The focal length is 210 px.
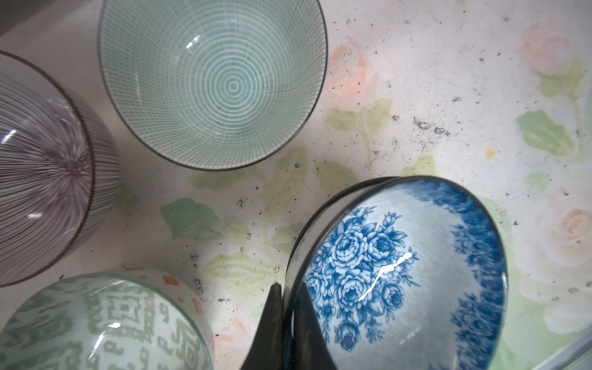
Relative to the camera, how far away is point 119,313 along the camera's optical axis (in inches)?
6.11

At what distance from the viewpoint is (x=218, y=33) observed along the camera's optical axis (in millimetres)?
136

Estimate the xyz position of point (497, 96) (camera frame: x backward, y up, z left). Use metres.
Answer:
(-0.167, 0.062, -0.168)

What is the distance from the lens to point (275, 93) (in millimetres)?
144

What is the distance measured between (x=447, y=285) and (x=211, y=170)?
14.7 cm

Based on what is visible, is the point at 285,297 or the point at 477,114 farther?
the point at 477,114

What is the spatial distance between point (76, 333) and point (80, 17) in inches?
8.42

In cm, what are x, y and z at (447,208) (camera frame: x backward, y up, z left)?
(-10.7, -1.5, -8.2)

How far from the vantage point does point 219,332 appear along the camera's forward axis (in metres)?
0.170

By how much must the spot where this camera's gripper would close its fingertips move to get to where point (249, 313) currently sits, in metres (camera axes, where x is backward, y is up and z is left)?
(-0.075, -0.052, 0.031)

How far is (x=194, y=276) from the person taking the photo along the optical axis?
0.548 ft

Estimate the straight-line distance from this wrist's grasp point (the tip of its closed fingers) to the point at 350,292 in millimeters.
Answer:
59

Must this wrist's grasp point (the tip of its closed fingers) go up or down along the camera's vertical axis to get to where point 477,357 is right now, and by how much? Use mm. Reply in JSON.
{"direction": "down", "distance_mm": 36}

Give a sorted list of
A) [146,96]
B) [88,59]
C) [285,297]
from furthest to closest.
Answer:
1. [88,59]
2. [146,96]
3. [285,297]

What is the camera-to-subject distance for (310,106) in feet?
0.345

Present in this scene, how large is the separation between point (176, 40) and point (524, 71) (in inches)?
10.28

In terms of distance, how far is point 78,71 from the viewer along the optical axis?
15.8 centimetres

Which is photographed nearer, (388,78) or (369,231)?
(369,231)

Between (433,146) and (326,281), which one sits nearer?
(326,281)

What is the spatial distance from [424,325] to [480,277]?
1.64 inches

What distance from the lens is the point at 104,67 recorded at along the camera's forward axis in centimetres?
10.2

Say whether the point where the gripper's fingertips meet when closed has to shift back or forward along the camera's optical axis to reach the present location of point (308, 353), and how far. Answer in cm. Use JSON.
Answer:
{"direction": "back", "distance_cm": 3.4}

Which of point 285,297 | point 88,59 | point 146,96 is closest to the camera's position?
point 285,297

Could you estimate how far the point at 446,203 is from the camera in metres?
0.105

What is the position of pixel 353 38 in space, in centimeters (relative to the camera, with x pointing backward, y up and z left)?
(-16.2, 10.2, -5.0)

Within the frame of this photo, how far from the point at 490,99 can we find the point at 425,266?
0.140 metres

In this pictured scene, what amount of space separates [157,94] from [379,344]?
0.195 metres
